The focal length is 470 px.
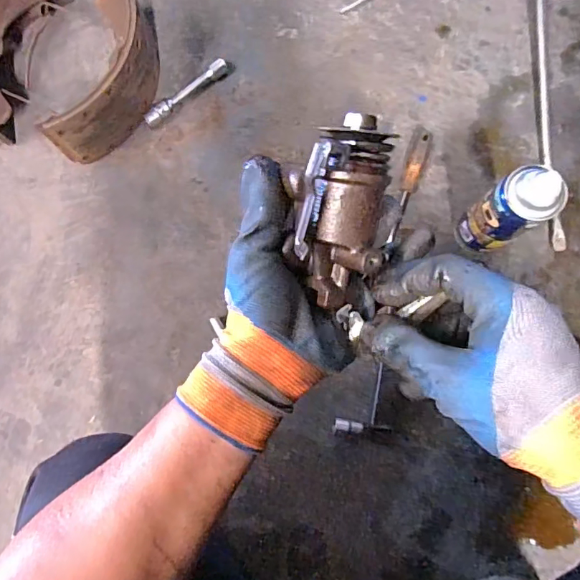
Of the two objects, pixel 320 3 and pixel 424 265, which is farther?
pixel 320 3

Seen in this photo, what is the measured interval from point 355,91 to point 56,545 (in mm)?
675

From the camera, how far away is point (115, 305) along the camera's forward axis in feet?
2.210

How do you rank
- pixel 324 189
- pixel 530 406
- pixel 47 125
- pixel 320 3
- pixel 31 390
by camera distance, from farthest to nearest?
1. pixel 320 3
2. pixel 31 390
3. pixel 47 125
4. pixel 324 189
5. pixel 530 406

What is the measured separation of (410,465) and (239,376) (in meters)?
0.456

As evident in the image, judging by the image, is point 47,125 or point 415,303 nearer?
point 415,303

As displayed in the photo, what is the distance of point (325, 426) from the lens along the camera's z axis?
0.663m

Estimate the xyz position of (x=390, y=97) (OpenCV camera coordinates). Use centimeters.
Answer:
(13.9, -28.1, 71.4)

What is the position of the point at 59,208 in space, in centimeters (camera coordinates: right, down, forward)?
(-35.4, -12.5, 67.8)

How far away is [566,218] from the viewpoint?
2.306 ft

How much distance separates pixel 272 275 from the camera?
0.284 m

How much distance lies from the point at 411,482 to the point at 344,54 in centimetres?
62.3

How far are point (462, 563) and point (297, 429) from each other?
260 mm

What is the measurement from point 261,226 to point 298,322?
0.062 metres

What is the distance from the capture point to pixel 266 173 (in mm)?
285

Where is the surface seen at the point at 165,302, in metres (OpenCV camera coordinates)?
(-0.187, 0.019, 0.679)

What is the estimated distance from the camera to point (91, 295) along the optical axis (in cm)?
67.4

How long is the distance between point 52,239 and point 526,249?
26.62 inches

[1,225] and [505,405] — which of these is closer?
[505,405]

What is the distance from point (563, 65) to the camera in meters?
0.735

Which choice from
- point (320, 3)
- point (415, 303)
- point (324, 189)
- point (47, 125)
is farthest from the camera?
point (320, 3)

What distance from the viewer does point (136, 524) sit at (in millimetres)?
260

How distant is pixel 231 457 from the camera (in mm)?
282
